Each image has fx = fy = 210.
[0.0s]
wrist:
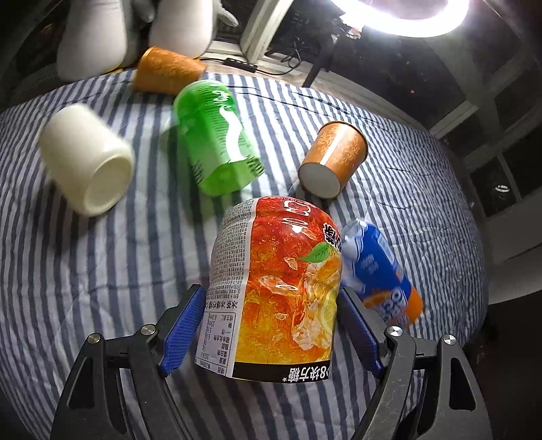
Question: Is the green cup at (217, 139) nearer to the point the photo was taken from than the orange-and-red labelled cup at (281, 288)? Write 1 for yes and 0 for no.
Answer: 0

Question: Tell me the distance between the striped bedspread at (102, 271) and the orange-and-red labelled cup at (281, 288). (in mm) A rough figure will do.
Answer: Approximately 160mm.

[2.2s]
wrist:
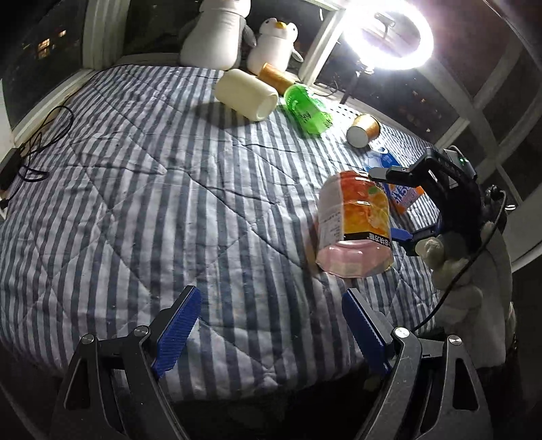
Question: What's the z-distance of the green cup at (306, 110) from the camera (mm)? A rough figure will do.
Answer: Roughly 358mm from the viewpoint.

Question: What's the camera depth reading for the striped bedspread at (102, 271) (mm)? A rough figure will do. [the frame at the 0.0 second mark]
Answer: Its depth is about 136mm.

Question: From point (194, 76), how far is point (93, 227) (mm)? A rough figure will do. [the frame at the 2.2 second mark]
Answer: That's roughly 436mm.

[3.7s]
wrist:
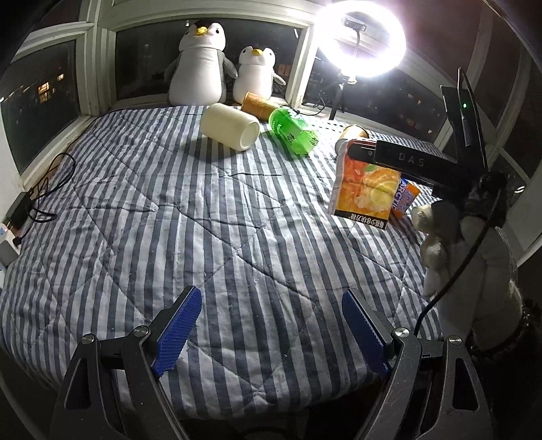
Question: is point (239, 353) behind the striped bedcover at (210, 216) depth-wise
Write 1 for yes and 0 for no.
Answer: 0

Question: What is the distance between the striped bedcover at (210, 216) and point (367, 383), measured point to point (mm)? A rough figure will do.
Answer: Estimated: 277mm.

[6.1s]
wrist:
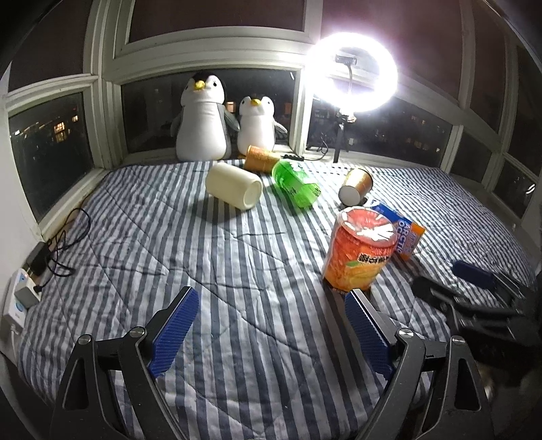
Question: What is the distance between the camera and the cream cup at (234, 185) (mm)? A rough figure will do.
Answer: Maybe 381mm.

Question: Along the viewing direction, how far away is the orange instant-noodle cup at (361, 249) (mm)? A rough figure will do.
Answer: About 217mm from the camera.

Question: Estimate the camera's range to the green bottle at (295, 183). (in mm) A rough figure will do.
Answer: 417mm from the camera.

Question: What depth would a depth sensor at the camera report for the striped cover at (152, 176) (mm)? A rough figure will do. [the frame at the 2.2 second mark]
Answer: Depth: 215mm.

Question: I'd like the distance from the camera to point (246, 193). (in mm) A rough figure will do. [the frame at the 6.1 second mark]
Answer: Looks like 378mm.

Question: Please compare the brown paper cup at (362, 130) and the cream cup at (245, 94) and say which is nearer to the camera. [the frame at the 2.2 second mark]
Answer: The cream cup.

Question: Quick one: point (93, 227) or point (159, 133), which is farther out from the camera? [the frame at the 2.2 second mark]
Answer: It's point (159, 133).

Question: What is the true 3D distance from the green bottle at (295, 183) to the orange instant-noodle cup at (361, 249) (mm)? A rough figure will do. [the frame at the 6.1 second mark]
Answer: 238mm or so.

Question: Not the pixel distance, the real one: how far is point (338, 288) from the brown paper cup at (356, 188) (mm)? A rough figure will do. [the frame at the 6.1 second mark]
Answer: Roughly 248mm.

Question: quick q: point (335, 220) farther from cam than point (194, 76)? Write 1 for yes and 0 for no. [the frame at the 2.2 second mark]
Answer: 0

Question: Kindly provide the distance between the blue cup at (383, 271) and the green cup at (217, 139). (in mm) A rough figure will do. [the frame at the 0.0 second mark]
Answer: I'd say 189mm.

